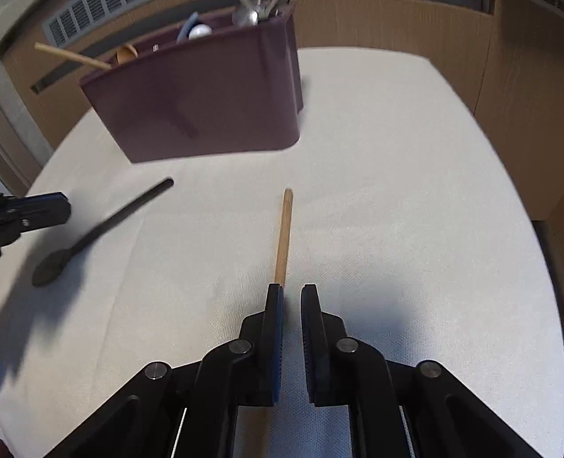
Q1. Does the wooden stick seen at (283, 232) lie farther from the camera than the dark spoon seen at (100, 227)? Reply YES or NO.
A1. NO

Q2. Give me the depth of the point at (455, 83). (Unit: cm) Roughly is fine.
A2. 32

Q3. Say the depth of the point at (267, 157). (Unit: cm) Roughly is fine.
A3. 21

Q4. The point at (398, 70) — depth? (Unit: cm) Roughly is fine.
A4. 27

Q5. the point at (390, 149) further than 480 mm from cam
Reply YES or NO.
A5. NO

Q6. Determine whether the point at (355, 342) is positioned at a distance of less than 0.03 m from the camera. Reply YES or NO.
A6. NO

